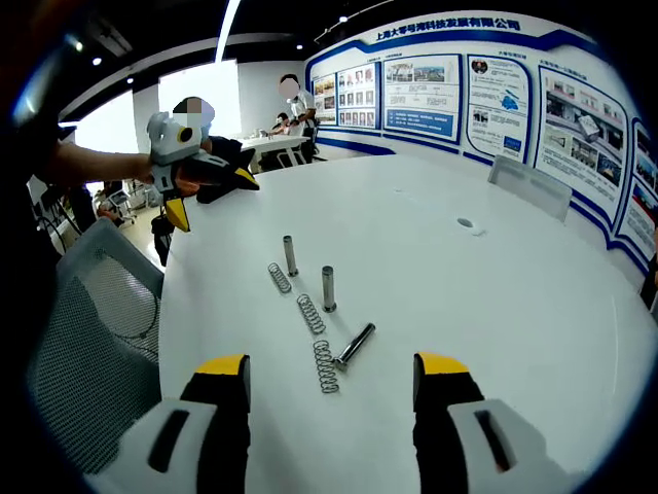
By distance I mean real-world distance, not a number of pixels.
Give me the direct distance from the spot at pixel (246, 133) to the spot at pixel (345, 71). approximately 228.1 cm
Give me the direct distance from the spot at pixel (339, 411) to the spot at pixel (299, 283). approximately 17.1 cm
Give me the direct distance from the spot at pixel (329, 318) to the spot at pixel (437, 222). approximately 32.4 cm
